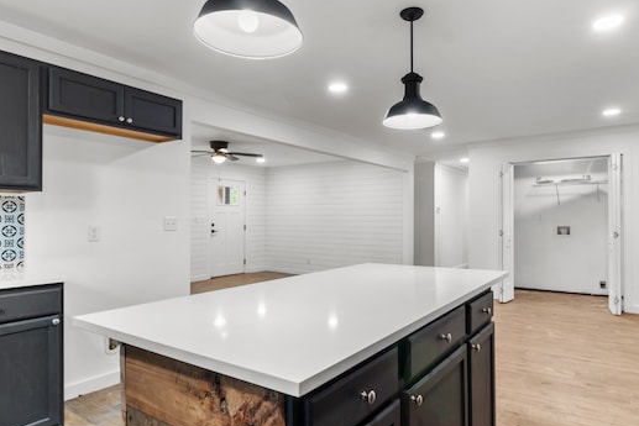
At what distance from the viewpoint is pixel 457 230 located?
908 cm

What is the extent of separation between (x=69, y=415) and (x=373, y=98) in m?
3.53

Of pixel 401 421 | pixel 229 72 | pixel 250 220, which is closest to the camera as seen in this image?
pixel 401 421

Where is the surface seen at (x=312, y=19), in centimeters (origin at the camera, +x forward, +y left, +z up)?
(249, 4, 117)

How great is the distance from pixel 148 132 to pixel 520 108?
373 cm

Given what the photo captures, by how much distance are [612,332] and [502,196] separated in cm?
232

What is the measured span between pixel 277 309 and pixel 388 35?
2.01 metres

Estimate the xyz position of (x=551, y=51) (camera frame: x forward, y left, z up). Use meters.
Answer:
(2.92, -1.69, 1.17)

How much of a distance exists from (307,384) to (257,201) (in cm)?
898

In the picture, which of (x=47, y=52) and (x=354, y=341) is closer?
(x=354, y=341)

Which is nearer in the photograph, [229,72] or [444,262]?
[229,72]

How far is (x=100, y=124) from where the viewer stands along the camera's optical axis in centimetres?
282

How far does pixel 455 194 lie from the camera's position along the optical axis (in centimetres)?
897

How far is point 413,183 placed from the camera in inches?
305

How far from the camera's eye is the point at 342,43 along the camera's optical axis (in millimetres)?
2828

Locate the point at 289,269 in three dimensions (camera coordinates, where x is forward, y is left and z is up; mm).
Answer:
(9385, 662, -1293)

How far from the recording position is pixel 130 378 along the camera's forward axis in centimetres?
130

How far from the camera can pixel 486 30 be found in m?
2.60

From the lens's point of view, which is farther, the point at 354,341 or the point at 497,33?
the point at 497,33

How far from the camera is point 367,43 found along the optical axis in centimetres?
282

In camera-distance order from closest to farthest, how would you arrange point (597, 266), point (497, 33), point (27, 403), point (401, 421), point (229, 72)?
point (401, 421) → point (27, 403) → point (497, 33) → point (229, 72) → point (597, 266)

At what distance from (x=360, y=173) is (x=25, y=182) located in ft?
21.5

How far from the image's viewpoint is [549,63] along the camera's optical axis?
3157mm
